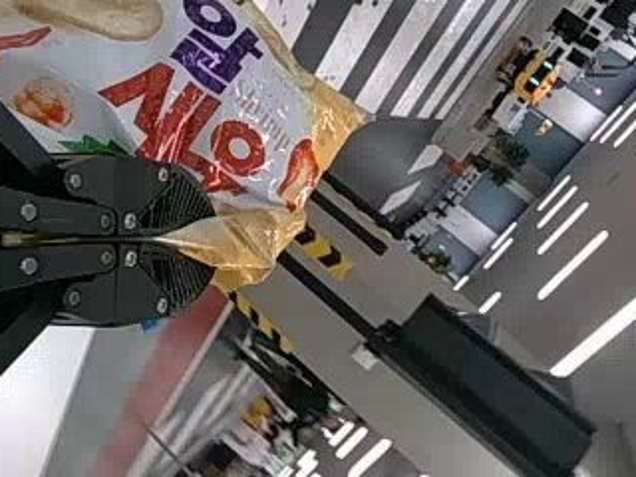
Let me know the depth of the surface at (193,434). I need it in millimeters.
approx. 6986 mm
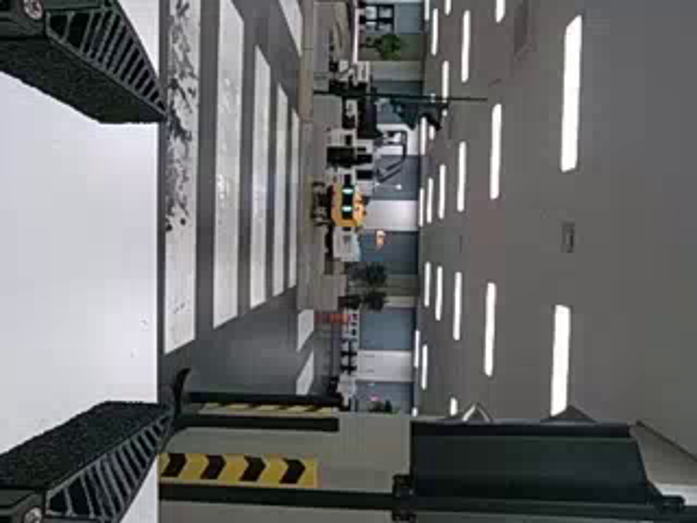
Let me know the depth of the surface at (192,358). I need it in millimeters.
approx. 2759 mm
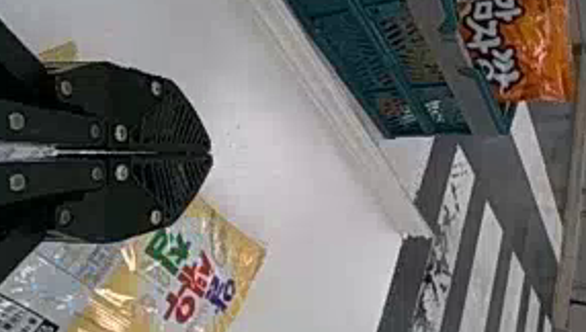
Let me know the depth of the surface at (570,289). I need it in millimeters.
approx. 5437 mm
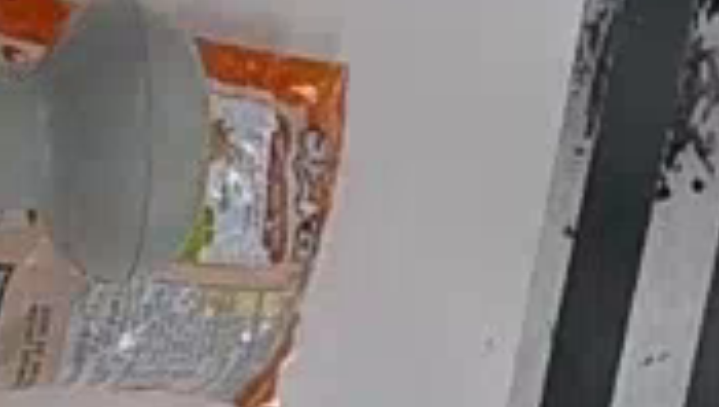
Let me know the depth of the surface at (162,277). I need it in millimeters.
approx. 321 mm
